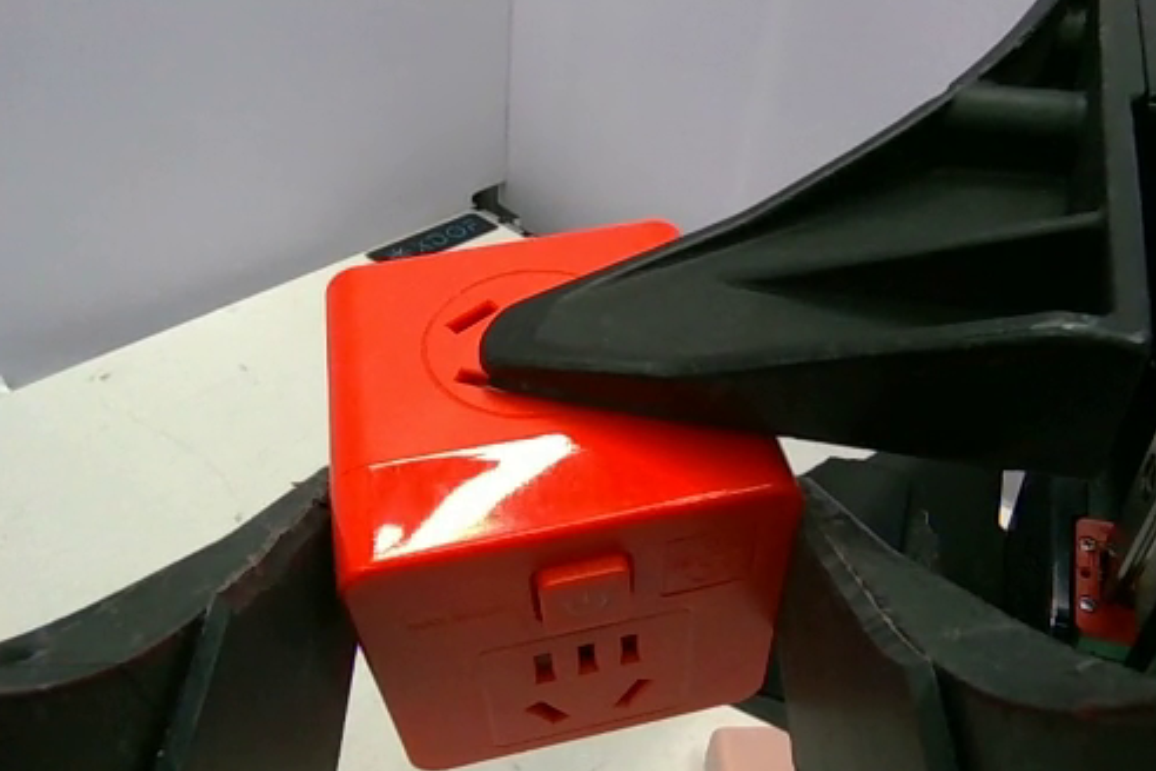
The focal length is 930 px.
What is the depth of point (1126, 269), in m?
0.096
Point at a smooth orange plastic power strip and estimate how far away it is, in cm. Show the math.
Location: (562, 572)
Edge pixels: (336, 533), (755, 435)
Span in pixels = √((755 - 336)² + (533 - 435)²) = 430 px
True span ≈ 5.3 cm
Depth = focal length · true span / span in pixels = 930 · 5.3 / 430 = 11.5 cm
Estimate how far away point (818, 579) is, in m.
0.109
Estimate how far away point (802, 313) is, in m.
0.119
